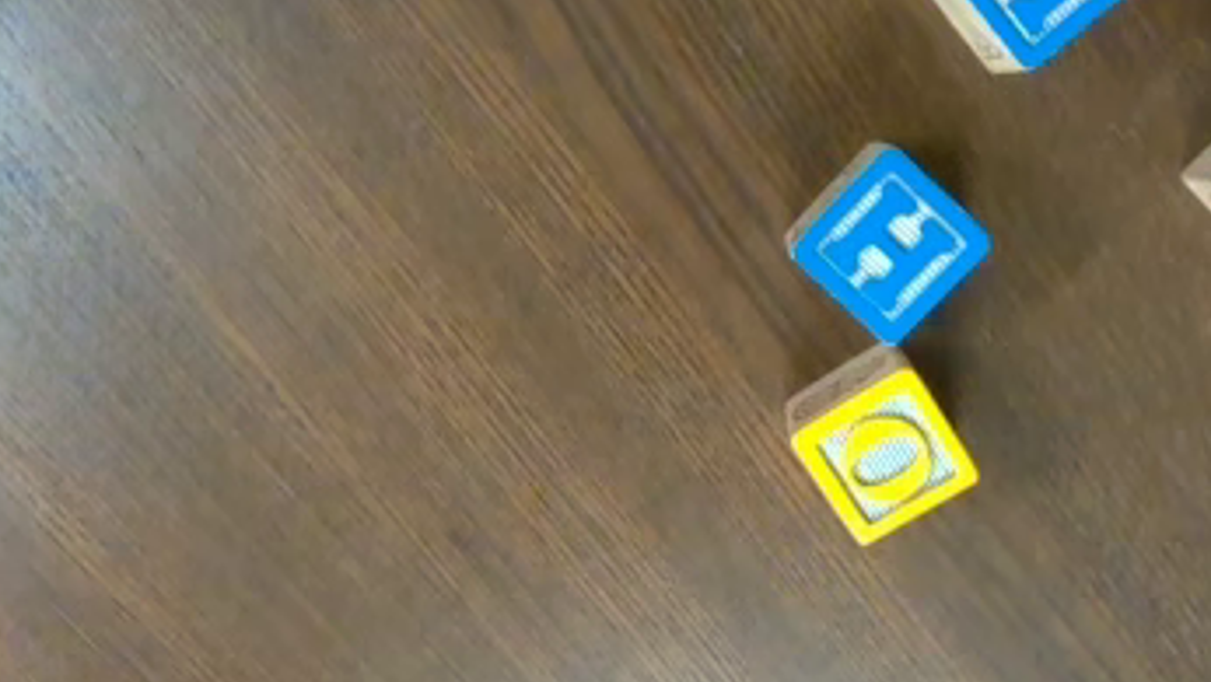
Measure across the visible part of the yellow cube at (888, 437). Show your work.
Actual size ~ 3.1 cm
Endpoints: (816, 483), (937, 407)
Size in the image = sqrt((937 - 816)**2 + (483 - 407)**2) = 143 px
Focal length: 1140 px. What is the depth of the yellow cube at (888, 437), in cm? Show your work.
Depth = focal length * actual size / size in the image = 1140 * 3.1 / 143 = 24.7 cm
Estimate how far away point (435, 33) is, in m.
0.259
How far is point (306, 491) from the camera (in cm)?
29.2
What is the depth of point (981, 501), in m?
0.279
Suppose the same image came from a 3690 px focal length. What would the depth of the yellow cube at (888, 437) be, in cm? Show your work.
Depth = focal length * actual size / size in the image = 3690 * 3.1 / 143 = 80.0 cm
